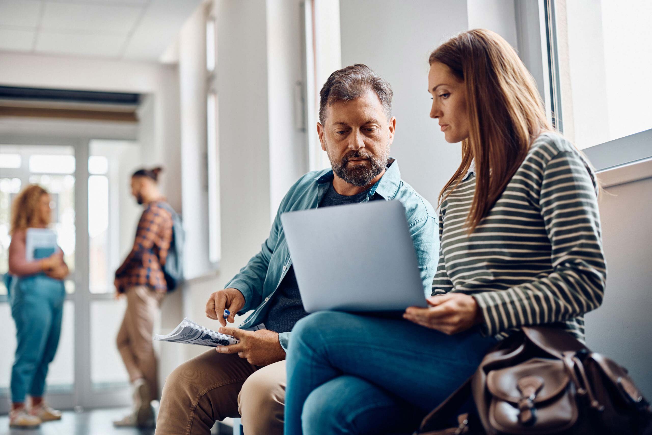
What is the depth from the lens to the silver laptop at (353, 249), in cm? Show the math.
Opposite edges: (289, 254), (416, 254)
Real size across the view ≈ 22.6 cm
Size in pixels = 416 - 289 = 127 px
Focal length ≈ 630 px
Distance = focal length · real size / size in pixels = 630 · 22.6 / 127 = 112.1 cm
